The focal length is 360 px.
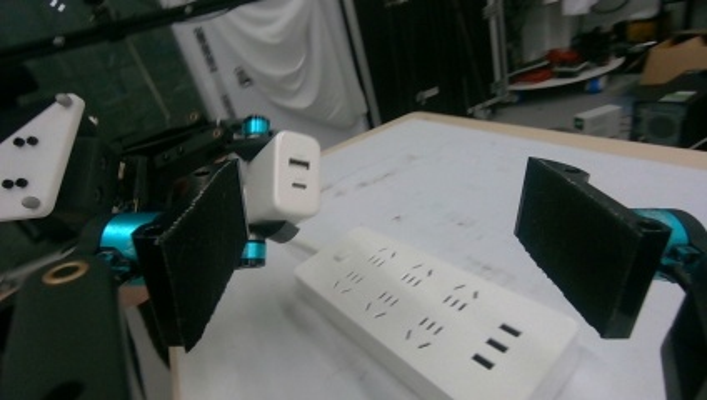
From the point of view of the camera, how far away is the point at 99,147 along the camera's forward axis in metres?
0.185

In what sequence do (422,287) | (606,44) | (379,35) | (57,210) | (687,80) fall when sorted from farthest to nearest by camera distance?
1. (606,44)
2. (379,35)
3. (687,80)
4. (422,287)
5. (57,210)

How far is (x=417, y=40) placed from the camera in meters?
1.881

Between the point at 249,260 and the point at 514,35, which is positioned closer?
the point at 249,260

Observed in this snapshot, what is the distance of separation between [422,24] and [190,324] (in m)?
2.042

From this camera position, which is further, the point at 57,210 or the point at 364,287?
the point at 364,287

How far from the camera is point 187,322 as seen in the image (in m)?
0.077

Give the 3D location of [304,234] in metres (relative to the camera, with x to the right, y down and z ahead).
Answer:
(-0.060, 0.042, 0.445)

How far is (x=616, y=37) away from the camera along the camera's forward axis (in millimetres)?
2736

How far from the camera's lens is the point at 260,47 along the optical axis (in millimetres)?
1737

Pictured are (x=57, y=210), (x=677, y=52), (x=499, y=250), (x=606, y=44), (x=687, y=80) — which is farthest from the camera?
(x=606, y=44)

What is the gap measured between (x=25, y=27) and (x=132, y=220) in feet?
8.998

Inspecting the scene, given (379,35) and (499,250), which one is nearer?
(499,250)

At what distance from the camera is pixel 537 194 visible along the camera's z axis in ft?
0.344

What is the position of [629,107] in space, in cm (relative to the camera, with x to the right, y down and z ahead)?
(164.1, -55.1, 212.7)

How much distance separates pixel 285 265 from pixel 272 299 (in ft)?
0.164

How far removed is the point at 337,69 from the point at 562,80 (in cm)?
164.5

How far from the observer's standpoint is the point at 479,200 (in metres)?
0.408

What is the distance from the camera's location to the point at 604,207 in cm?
7.8

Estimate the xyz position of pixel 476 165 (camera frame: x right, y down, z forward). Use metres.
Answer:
(0.166, -0.047, 0.487)

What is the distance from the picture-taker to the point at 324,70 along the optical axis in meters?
1.858

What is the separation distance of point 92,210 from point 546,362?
250 millimetres

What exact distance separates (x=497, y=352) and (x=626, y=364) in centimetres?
7.9
